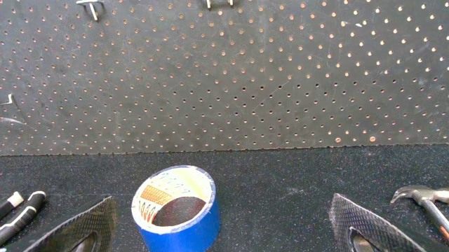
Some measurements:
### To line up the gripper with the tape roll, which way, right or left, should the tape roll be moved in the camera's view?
right

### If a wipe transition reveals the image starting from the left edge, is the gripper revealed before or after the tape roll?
after

